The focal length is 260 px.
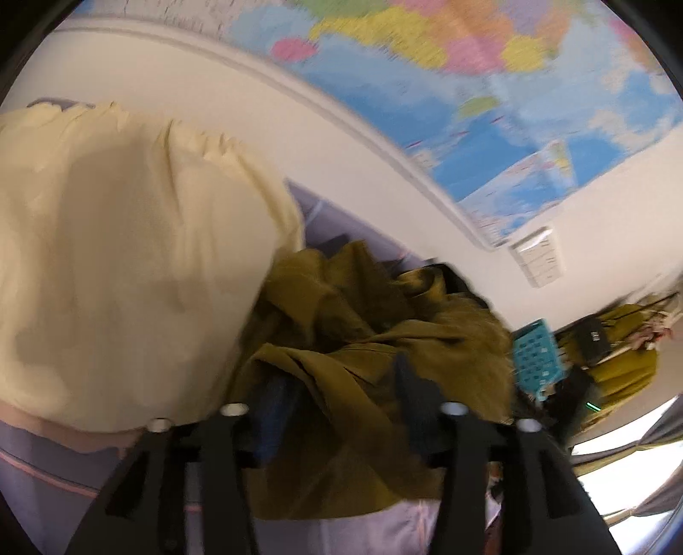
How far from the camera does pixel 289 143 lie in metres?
0.261

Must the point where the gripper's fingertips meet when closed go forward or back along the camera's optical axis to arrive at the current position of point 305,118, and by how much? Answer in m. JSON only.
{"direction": "forward", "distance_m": 0.106}

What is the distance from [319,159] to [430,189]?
162mm

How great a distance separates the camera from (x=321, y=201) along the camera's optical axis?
326 mm

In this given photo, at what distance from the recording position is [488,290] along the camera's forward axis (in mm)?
596

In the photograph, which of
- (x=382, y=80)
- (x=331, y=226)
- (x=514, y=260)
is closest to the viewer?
(x=382, y=80)

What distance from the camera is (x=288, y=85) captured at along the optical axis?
20.0 cm

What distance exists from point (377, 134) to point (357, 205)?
0.114m

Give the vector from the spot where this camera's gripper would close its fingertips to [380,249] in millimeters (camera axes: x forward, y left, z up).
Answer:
(277, -59, 96)

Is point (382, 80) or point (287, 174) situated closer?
point (382, 80)

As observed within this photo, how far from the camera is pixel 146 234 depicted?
0.112 m

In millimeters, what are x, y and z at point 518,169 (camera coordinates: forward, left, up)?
(300, -264, 178)

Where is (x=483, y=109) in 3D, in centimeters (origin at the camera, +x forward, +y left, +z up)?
(22.4, -16.6, 21.1)

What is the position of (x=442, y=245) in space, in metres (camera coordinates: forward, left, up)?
(0.447, -0.179, 0.078)

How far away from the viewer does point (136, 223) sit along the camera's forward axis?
0.355 feet

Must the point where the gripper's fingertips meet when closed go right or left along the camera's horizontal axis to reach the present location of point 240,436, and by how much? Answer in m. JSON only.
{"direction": "left", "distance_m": 0.031}

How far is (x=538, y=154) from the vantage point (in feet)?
0.885

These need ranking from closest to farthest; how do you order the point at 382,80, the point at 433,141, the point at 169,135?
the point at 169,135 < the point at 382,80 < the point at 433,141

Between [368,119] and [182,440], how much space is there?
30.6 centimetres

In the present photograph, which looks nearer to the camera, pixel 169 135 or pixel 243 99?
pixel 169 135

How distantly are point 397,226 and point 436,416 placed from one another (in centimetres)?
35.9

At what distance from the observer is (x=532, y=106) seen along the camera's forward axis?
20.5 centimetres

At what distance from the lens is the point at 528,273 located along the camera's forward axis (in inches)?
21.33

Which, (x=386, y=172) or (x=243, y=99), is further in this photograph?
(x=386, y=172)

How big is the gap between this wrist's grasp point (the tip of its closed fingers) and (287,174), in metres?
0.253

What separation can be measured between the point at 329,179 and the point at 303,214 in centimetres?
5.6

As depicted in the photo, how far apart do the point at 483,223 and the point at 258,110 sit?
38.9 cm
